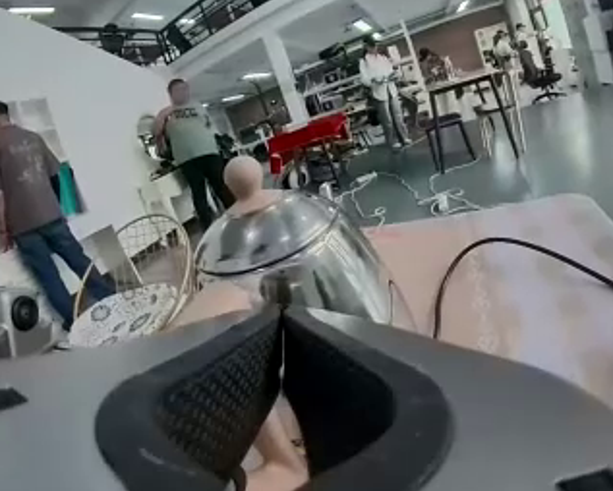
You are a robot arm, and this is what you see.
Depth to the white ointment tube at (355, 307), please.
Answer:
There isn't a white ointment tube in this view.
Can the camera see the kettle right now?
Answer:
yes
